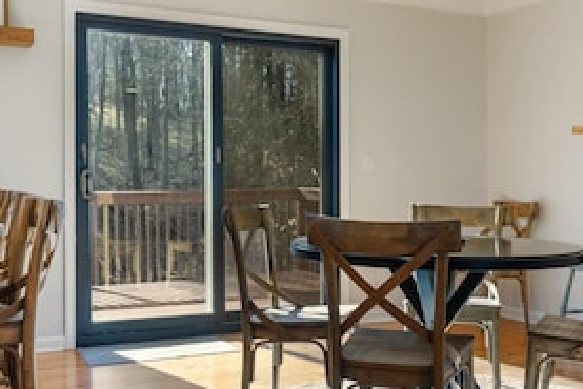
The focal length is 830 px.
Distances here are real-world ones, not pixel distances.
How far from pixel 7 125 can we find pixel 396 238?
10.3 ft

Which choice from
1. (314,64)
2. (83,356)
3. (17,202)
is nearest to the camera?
(17,202)

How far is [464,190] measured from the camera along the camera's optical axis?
21.0 feet

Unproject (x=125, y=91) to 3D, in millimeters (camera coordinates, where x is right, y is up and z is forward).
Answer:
(-1038, 651, 5380)

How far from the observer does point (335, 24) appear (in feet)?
19.5

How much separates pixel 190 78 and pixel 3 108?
46.4 inches

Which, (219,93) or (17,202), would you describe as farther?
(219,93)

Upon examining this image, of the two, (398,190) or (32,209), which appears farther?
(398,190)

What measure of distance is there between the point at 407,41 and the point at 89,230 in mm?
2677

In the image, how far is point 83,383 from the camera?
4.30 m

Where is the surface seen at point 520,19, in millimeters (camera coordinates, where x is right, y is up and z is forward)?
(1727, 1315, 6128)

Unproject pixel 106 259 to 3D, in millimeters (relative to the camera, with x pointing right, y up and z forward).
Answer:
(-1146, -408, 5336)

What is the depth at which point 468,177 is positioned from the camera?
641cm

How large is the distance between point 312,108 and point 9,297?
352cm

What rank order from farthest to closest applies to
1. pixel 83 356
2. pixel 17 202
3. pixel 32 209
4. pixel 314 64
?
1. pixel 314 64
2. pixel 83 356
3. pixel 17 202
4. pixel 32 209

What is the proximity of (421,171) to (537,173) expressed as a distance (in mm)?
863

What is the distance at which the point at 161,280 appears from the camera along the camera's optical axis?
5522 mm

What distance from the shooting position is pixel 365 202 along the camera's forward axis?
6.05 metres

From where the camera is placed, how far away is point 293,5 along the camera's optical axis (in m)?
5.80

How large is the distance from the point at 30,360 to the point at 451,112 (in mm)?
4343

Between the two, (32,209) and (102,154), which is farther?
(102,154)

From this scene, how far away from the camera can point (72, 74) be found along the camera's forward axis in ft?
16.9

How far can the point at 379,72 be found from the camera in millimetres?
6089
